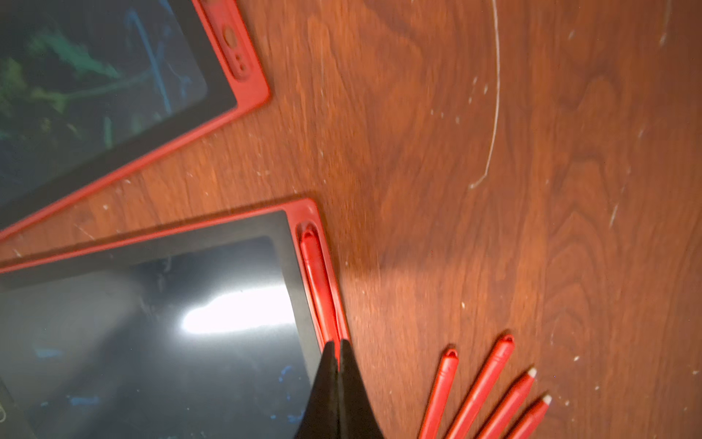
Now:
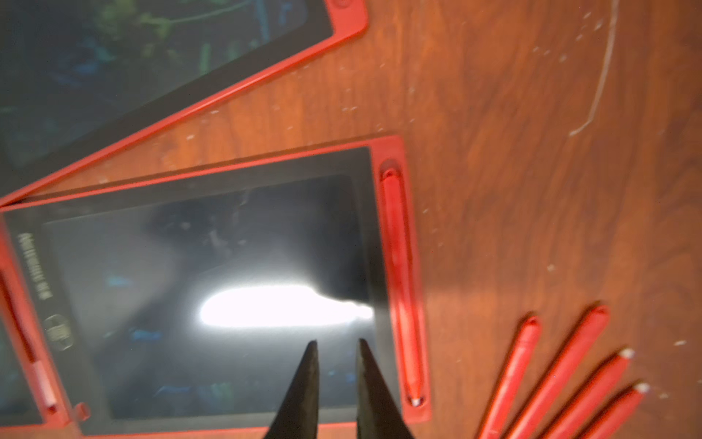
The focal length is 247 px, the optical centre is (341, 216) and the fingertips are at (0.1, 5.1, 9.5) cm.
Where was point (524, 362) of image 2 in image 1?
[446, 390]
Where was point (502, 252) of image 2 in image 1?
[420, 295]
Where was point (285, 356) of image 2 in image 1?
[227, 405]
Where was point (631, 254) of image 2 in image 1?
[530, 288]
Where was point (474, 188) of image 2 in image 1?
[389, 240]
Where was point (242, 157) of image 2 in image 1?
[162, 224]
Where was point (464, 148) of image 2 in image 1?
[376, 204]
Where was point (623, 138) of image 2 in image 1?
[516, 188]
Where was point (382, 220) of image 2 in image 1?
[305, 277]
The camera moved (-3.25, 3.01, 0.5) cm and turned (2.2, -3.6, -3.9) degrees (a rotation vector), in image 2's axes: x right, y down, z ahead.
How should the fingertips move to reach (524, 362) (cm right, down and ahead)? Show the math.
In image 1: (446, 390)
Lens distortion: small
With the camera's turn undone = (446, 390) rotated by (-2.2, 3.6, 3.9) degrees = (455, 418)
Disparity in x = 455 - 524 = -69 px
Pixels from centre = 455 - 341 = 114 px
Depth = (focal length * move right - pixels from centre * move ahead) / disparity = (247 * (-3.25) - 114 * 0.5) / (-69) = (-802.75 - 57) / (-69) = -859.75 / (-69) = 12.5 cm
Right of the camera: about 9.3 cm
Down from the camera: about 6.9 cm
Offset = (right, down, depth) - fingertips = (9.3, 6.9, 12.5) - (0.1, 5.1, 9.5) = (9.2, 1.8, 3.0) cm
Would closing now pinch that exact spot? no
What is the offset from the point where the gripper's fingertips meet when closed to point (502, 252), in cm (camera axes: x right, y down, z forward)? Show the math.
In image 1: (420, 295)
Lens distortion: small
With the camera's turn undone = (420, 295) rotated by (-2.2, 3.6, 3.9) degrees = (433, 313)
Disparity in x = 433 - 502 = -69 px
Pixels from centre = 433 - 341 = 92 px
Depth = (focal length * move right - pixels from centre * move ahead) / disparity = (247 * (-3.25) - 92 * 0.5) / (-69) = (-802.75 - 46) / (-69) = -848.75 / (-69) = 12.3 cm
Right of the camera = (x - centre x) * depth / focal length = (502 - 341) * 12.3 / 247 = 8.0 cm
Down from the camera = (y - centre y) * depth / focal length = (252 - 216) * 12.3 / 247 = 1.8 cm
Offset = (right, down, depth) - fingertips = (8.0, 1.8, 12.3) - (0.1, 5.1, 9.5) = (7.9, -3.3, 2.8) cm
Would closing now pinch that exact spot? no
